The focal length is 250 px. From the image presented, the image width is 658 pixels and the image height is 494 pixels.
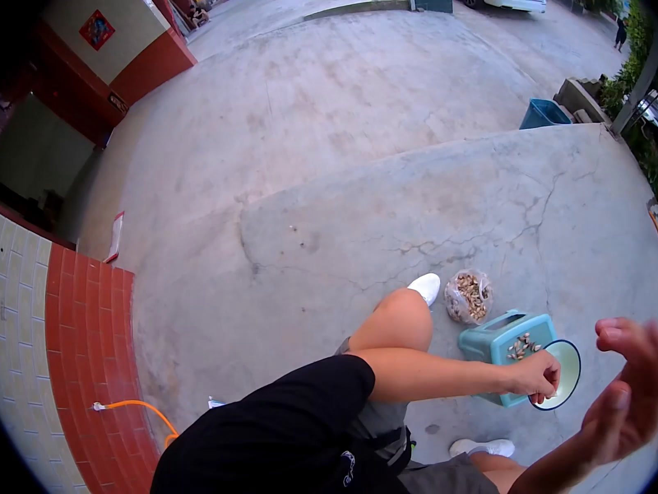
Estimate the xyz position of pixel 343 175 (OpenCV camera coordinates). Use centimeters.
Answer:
(6.5, -33.6, 116.4)

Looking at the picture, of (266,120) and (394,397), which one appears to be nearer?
(394,397)

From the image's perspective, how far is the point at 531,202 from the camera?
874mm

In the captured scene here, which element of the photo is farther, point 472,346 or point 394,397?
point 472,346

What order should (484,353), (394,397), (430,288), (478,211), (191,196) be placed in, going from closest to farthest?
(394,397)
(484,353)
(430,288)
(478,211)
(191,196)

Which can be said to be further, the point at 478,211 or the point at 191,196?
the point at 191,196

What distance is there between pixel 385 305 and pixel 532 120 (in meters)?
1.774

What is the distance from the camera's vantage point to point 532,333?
0.507m

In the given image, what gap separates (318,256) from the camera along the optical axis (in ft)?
3.450

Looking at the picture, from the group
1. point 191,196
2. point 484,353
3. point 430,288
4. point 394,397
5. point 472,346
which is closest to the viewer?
point 394,397

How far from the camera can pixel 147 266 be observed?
56.11 inches

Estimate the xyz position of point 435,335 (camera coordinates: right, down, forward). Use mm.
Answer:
(374, 318, 807)

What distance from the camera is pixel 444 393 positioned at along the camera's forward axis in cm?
30.2

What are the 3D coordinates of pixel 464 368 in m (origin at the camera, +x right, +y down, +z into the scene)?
(0.191, 0.175, 0.295)

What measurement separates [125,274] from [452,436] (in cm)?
206.4

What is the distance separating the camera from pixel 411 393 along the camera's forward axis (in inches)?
12.56

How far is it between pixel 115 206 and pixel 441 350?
2.978 meters

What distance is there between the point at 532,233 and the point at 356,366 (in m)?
1.006

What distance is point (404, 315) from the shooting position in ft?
1.275

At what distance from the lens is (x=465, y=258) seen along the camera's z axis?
876 millimetres

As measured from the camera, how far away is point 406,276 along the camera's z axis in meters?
0.925

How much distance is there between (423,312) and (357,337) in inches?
4.87

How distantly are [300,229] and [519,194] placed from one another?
1034mm
